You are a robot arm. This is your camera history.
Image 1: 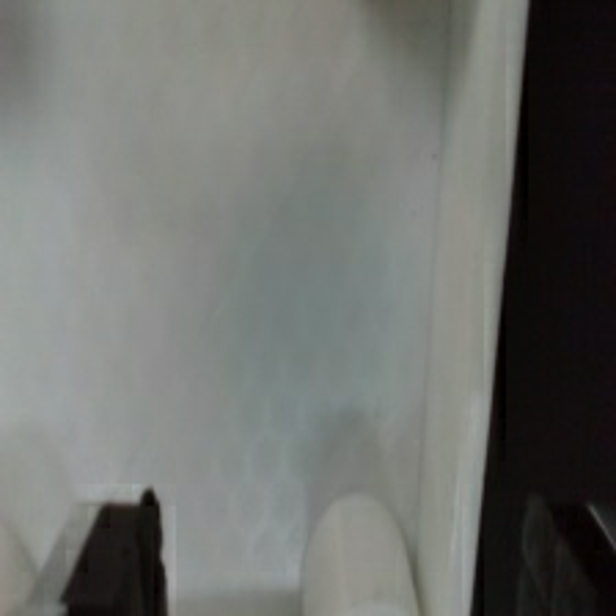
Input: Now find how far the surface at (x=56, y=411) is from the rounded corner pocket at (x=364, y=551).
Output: 3.5 inches
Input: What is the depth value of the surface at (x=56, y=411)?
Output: 4.9 inches
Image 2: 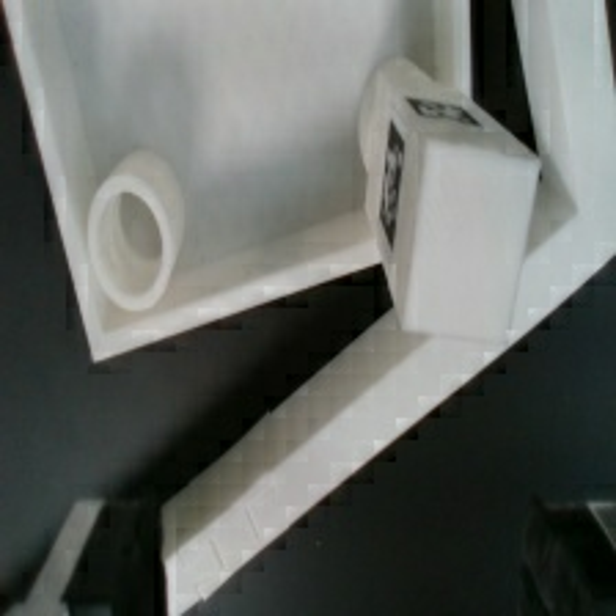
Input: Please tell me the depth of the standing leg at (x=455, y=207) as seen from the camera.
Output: 4.4 inches
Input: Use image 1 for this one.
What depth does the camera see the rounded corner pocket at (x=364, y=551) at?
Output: 4.8 inches
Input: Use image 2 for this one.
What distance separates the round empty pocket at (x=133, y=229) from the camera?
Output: 7.8 inches
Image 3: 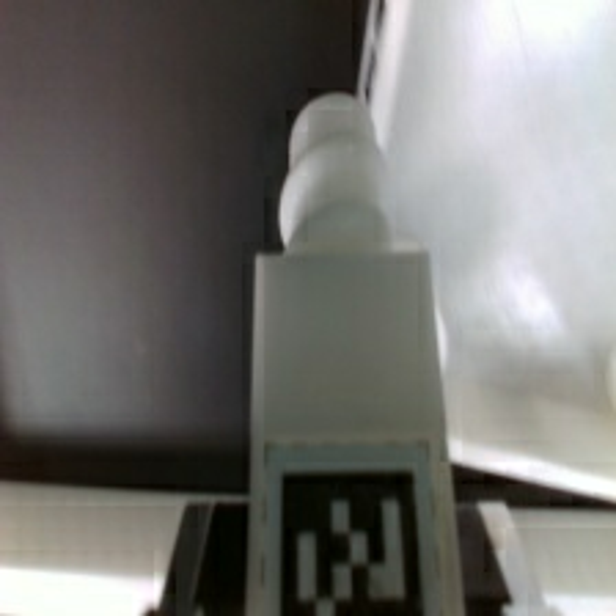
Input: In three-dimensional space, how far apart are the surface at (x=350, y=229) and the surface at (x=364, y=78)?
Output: 3.4 inches
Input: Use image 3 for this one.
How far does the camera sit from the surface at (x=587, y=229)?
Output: 6.9 inches
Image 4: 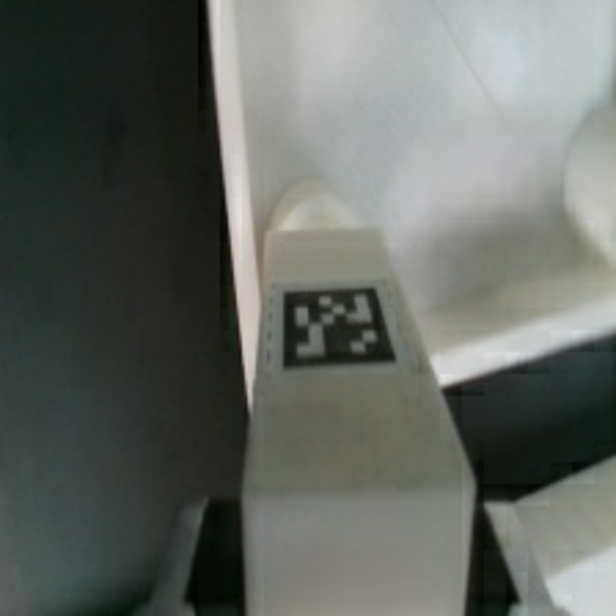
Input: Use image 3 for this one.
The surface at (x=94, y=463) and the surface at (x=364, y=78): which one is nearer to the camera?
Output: the surface at (x=364, y=78)
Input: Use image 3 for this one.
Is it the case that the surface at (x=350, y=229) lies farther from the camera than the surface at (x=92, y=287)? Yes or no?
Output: no
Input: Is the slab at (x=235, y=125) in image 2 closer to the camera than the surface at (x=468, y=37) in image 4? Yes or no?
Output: no
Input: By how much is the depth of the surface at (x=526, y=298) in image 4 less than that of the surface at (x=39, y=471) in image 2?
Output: 2.3 inches
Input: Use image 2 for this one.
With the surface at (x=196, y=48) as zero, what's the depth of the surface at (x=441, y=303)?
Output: -2.6 inches
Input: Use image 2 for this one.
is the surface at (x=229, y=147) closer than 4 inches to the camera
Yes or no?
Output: no
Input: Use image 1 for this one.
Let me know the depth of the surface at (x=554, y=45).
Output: 4.6 inches
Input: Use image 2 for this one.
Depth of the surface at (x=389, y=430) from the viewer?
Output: 8.0 inches
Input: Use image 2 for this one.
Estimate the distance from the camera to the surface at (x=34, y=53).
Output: 6.2 inches
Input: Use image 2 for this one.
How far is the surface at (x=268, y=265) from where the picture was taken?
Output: 7.4 inches
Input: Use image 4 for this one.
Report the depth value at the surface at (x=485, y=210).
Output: 6.6 inches
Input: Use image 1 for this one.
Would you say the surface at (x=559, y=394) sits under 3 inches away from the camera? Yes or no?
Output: no
